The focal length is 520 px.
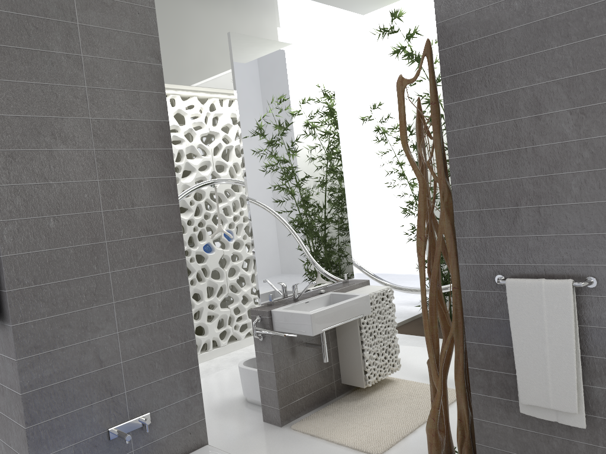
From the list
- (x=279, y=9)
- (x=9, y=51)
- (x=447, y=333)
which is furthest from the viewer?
(x=279, y=9)

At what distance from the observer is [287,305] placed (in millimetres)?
3839

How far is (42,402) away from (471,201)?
2.08 m

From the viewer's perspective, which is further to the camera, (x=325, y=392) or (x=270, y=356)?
(x=325, y=392)

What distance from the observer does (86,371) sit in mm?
2185

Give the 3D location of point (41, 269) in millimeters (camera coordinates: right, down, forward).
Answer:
(-1035, 170, 2074)

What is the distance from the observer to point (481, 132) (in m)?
2.49

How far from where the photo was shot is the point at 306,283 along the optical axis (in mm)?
4183

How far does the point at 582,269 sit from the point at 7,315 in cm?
235

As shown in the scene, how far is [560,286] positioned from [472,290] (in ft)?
1.50

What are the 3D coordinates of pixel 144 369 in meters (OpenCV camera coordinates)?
(-0.72, 0.64, 2.37)

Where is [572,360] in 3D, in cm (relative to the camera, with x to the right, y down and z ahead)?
(115, 57, 224)

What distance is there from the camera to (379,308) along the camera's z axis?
166 inches

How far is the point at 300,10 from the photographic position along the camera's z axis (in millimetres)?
10892

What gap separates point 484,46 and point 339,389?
2.85 m

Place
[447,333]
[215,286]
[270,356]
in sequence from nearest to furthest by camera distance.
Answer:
[447,333] → [270,356] → [215,286]

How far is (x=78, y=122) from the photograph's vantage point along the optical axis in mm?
2205

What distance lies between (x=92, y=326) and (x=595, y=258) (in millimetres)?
2141

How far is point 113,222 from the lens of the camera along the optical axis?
2.30 m

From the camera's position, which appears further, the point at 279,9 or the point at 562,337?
the point at 279,9

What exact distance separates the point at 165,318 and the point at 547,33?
2.12 meters

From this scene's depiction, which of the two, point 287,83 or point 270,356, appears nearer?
point 270,356

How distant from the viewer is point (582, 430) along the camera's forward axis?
7.64 feet
